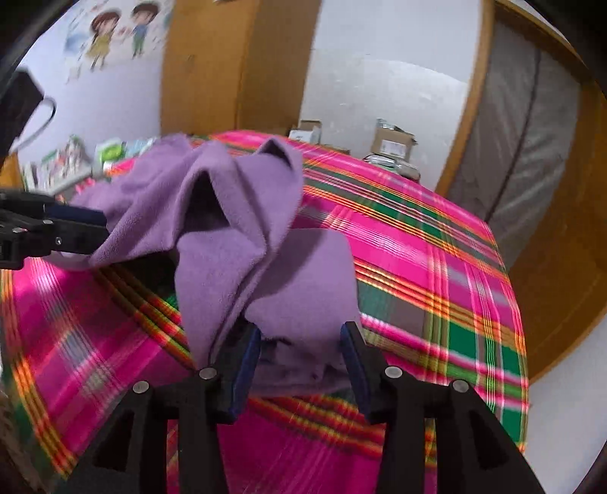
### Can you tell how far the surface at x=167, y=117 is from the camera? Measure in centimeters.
It's about 112.6 cm away.

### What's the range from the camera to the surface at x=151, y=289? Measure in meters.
Roughly 0.166 m.

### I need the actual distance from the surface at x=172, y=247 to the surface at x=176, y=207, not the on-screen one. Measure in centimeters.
Approximately 2.6 cm.

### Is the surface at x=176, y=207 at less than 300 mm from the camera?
Yes.

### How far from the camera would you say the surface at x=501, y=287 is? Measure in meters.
The camera is 0.251 m from the surface at x=501, y=287.

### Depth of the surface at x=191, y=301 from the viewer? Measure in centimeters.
About 11.7 cm.

